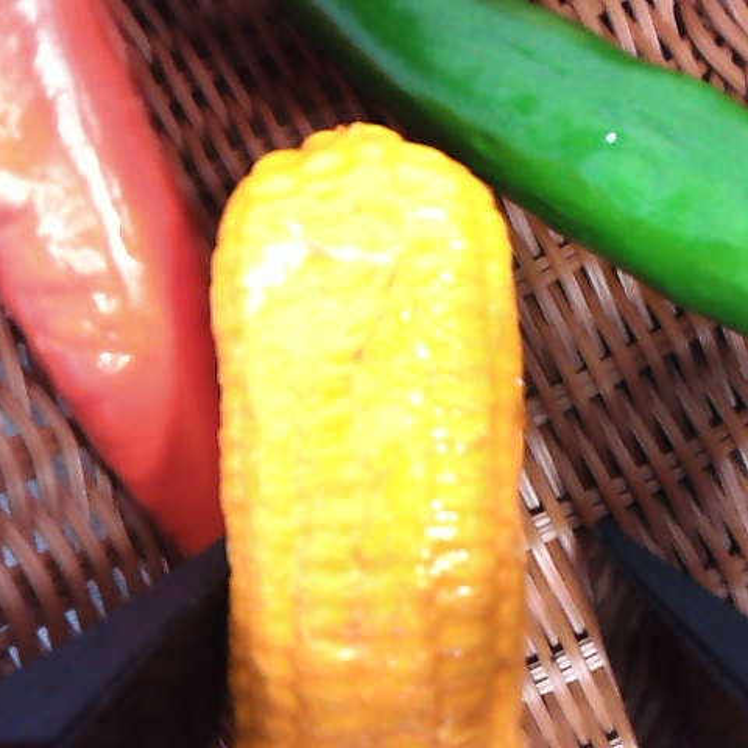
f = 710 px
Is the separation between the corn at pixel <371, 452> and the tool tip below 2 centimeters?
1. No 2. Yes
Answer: 1
